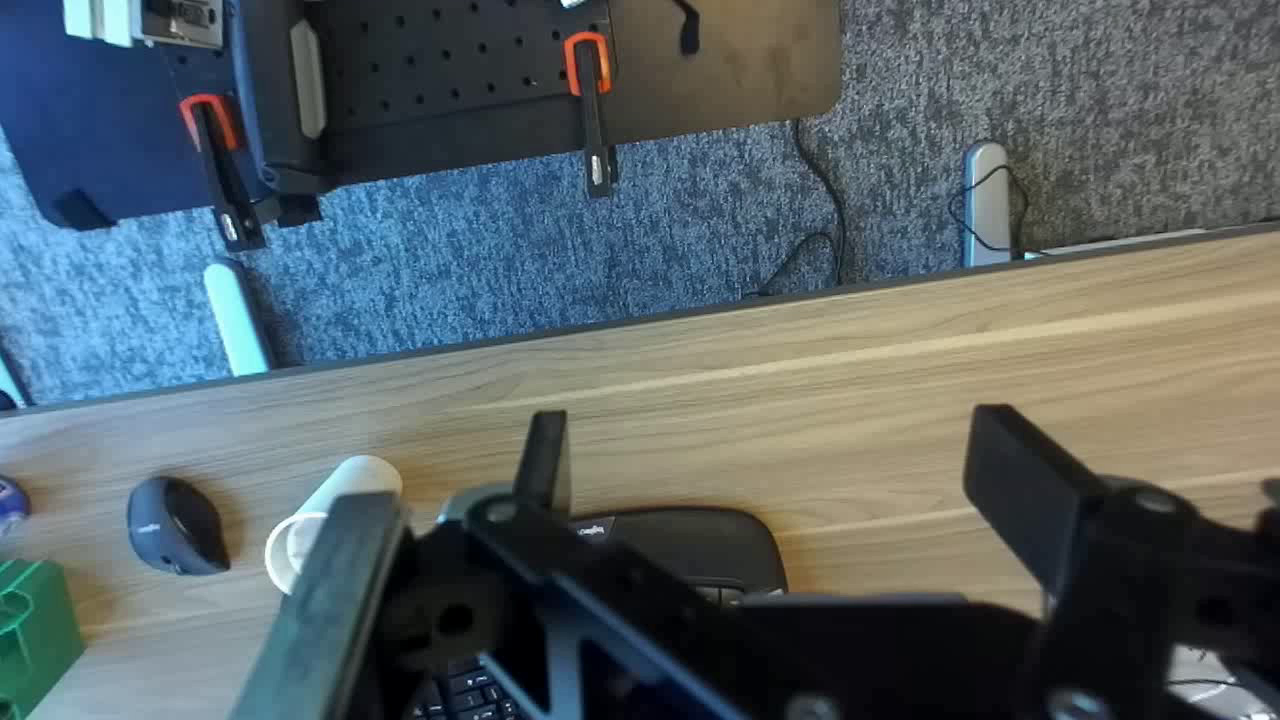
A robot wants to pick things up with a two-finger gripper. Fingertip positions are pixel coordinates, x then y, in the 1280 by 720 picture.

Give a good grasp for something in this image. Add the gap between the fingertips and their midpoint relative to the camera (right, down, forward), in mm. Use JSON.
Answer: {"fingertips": [[202, 177], [252, 170]], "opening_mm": 36, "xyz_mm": [-292, -132, 522]}

